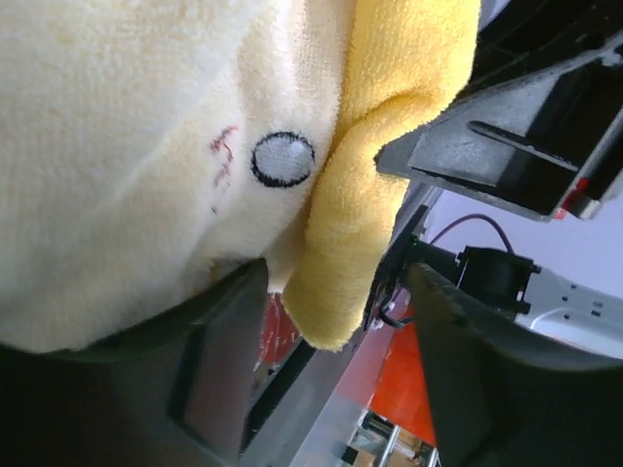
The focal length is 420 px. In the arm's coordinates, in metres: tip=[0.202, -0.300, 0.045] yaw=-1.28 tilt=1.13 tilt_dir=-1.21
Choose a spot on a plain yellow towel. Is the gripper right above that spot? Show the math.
Plain yellow towel: at (412, 42)
Going straight down, the gripper lands at: (302, 257)
Error right in the picture ≈ 0.030 m
Error up in the picture ≈ 0.073 m
Picture right, in the arm's axes = (cos(yaw), sin(yaw)) = (cos(-1.28), sin(-1.28)) = (0.287, -0.958)
Picture up, in the arm's axes = (-sin(yaw), cos(yaw)) = (0.958, 0.287)
Move = error right × picture right + error up × picture up = 0.030 × (0.287, -0.958) + 0.073 × (0.958, 0.287) = (0.079, -0.008) m
Goal = tip + move = (0.202, -0.300) + (0.079, -0.008) = (0.281, -0.308) m
Distance to move = √(0.079² + (-0.008)²) = 0.079 m
Lined up (within 0.02 m)? 0.079 ≥ 0.02, so no
